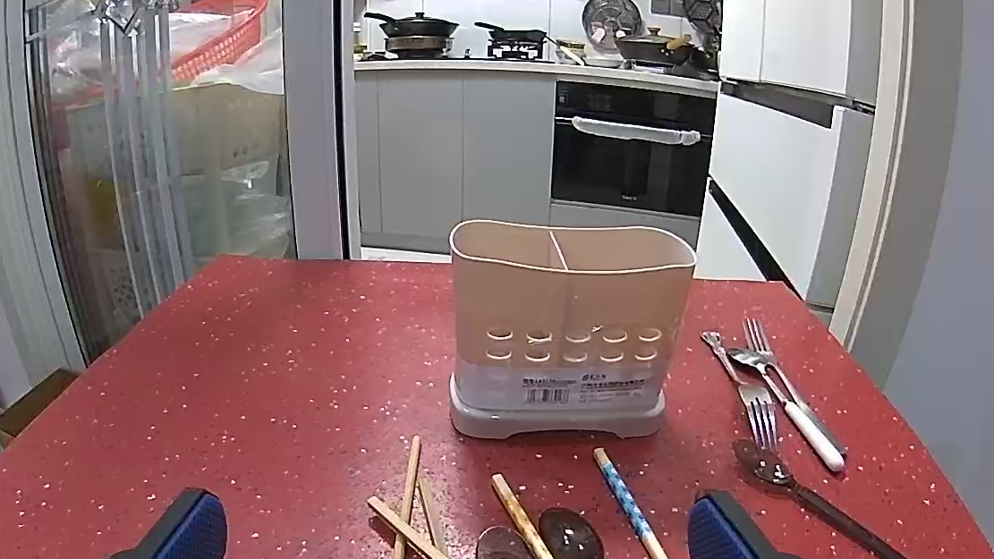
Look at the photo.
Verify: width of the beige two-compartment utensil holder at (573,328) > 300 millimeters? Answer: Nope.
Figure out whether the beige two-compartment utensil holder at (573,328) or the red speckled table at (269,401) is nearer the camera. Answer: The beige two-compartment utensil holder.
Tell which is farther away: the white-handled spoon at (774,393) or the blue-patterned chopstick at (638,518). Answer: The white-handled spoon.
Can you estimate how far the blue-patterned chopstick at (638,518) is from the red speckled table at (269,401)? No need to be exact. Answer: 28 centimeters.
